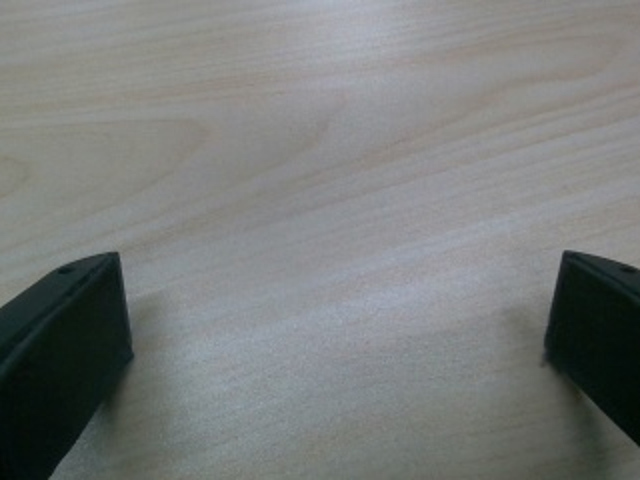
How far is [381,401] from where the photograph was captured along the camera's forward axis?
9.4 cm

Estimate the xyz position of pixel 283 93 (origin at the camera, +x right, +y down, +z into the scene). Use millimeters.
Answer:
(-11, -45, 131)

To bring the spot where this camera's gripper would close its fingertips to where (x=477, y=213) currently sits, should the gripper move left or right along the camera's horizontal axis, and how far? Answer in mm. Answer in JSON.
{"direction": "right", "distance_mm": 38}

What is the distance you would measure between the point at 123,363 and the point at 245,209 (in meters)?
0.047

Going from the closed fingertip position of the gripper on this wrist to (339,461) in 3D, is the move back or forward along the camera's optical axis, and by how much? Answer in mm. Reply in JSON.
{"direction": "back", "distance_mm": 26}

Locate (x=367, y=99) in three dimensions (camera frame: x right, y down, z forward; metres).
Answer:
(0.014, -0.043, 0.132)

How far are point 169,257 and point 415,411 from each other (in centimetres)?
6.7

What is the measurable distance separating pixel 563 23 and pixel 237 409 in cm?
16.1

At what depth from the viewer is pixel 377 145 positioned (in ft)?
0.408

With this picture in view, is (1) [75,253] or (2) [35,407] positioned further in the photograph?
(1) [75,253]

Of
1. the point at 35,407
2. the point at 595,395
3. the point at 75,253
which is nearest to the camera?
the point at 35,407

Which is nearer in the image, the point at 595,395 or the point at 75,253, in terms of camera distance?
the point at 595,395

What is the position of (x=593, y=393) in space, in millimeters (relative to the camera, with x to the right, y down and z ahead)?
(48, 27, 79)

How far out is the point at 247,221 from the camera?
0.365ft

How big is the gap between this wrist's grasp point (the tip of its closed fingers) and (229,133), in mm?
49

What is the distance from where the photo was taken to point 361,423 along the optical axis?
9.2cm

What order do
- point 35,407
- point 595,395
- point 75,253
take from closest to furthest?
point 35,407
point 595,395
point 75,253

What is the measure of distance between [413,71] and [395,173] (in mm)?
40

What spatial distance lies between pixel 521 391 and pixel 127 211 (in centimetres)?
10.3

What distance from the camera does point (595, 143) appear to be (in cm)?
12.9

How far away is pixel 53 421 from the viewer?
6.2 cm

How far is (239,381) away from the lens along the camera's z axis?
0.094 meters

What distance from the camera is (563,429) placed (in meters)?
0.094

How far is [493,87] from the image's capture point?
137 millimetres

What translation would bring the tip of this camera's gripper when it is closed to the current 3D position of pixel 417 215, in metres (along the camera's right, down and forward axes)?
(0.022, -0.014, 0.001)

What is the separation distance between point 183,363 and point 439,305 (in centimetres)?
6.0

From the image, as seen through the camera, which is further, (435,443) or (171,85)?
(171,85)
